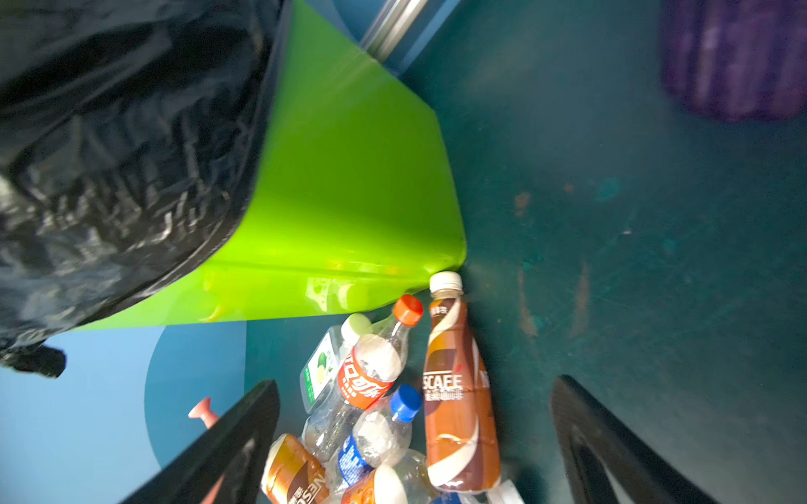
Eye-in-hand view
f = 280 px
(1) Which way would a fan aimed from the ribbed purple vase at the brown Nescafe bottle at <460, 426> push the air, right or left as seen by the camera?
Solution: left
(2) Going by the picture, should the ribbed purple vase be shifted right or left to make it less off-centre?
Solution: left
(3) Suppose a person claims the ribbed purple vase is closer to the lens than the brown Nescafe bottle at <460, 426>. Is that person right or wrong?
Solution: right
(4) From the camera's view, which side of the gripper, right or left, is opposite the side the brown Nescafe bottle at <460, 426> is on?
Solution: left
